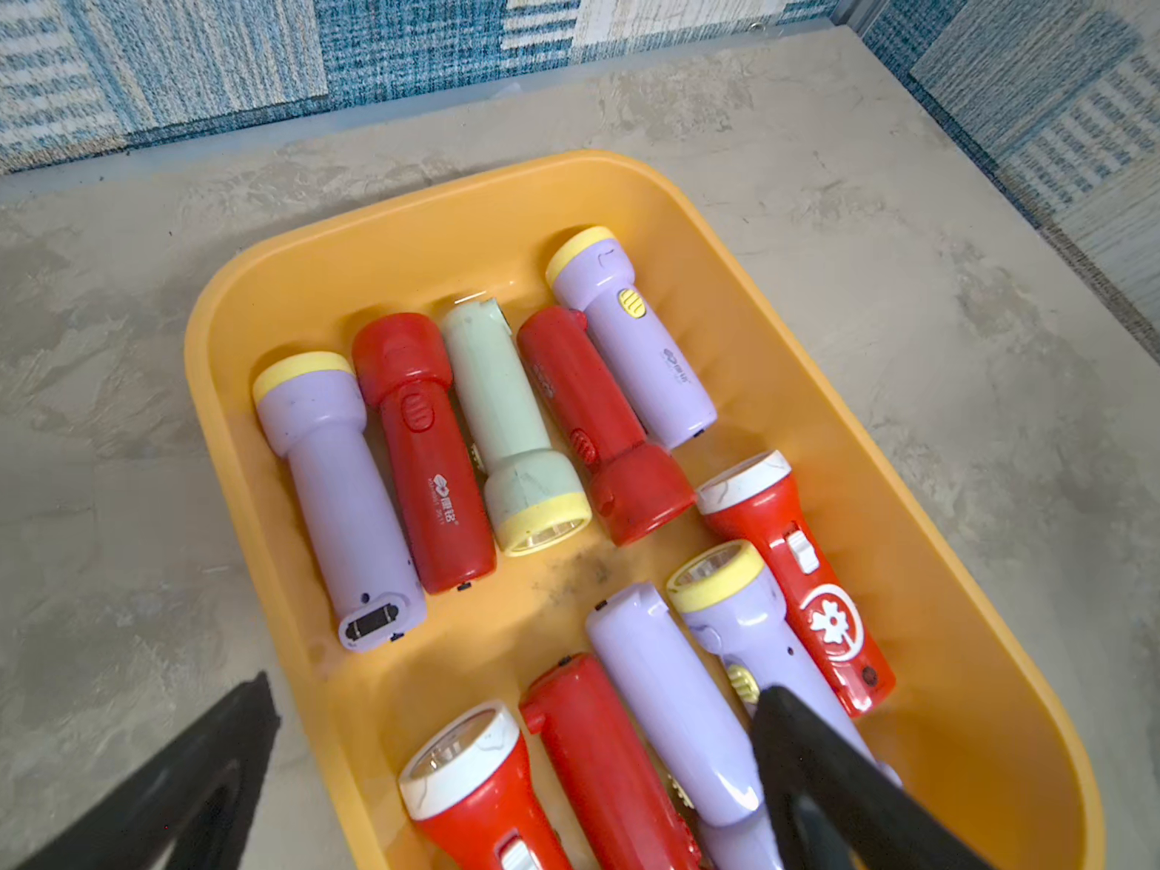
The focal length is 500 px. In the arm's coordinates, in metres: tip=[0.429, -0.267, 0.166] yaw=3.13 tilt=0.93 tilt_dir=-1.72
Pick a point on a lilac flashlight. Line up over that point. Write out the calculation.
Lilac flashlight: pixel (588, 272)
Spot straight below the gripper: (467, 698)
Offset right in the image ≈ 0.055 m
Offset up in the image ≈ 0.197 m
Image right, in the arm's axes = (cos(yaw), sin(yaw)) = (cos(3.13), sin(3.13)) = (-1.000, 0.012)
Image up, in the arm's axes = (-sin(yaw), cos(yaw)) = (-0.012, -1.000)
Move = offset right × image right + offset up × image up = 0.055 × (-1.000, 0.012) + 0.197 × (-0.012, -1.000) = (-0.057, -0.196) m
New position = tip + move = (0.429, -0.267) + (-0.057, -0.196) = (0.372, -0.463) m
Distance to move = √((-0.057)² + (-0.196)²) = 0.204 m
Lined up to begin with (within 0.02 m)? 0.204 ≥ 0.02, so no
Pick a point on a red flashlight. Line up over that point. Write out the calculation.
Red flashlight: pixel (642, 494)
Spot straight below the gripper: (467, 698)
Offset right in the image ≈ 0.073 m
Offset up in the image ≈ 0.078 m
Image right, in the arm's axes = (cos(yaw), sin(yaw)) = (cos(3.13), sin(3.13)) = (-1.000, 0.012)
Image up, in the arm's axes = (-sin(yaw), cos(yaw)) = (-0.012, -1.000)
Move = offset right × image right + offset up × image up = 0.073 × (-1.000, 0.012) + 0.078 × (-0.012, -1.000) = (-0.074, -0.077) m
New position = tip + move = (0.429, -0.267) + (-0.074, -0.077) = (0.355, -0.344) m
Distance to move = √((-0.074)² + (-0.077)²) = 0.107 m
Lined up to begin with (within 0.02 m)? 0.107 ≥ 0.02, so no
